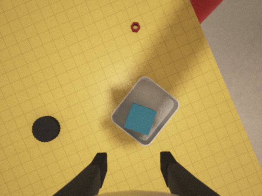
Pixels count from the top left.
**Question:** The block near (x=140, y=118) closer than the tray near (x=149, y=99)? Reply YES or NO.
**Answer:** YES

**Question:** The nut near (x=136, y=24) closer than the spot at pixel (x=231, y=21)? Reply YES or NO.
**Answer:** YES

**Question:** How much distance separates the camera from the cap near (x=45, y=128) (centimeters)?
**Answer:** The distance between the lens and the cap near (x=45, y=128) is 32.8 centimeters.

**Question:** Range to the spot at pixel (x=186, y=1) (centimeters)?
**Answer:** The distance from the camera to the spot at pixel (x=186, y=1) is 33.9 centimeters.

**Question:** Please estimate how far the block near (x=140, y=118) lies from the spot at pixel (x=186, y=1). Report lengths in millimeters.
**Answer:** A straight line from the block near (x=140, y=118) to the spot at pixel (x=186, y=1) would be 294 millimeters long.

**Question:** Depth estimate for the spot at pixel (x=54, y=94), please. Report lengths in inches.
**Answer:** The spot at pixel (x=54, y=94) lies at roughly 13.4 inches from the camera.

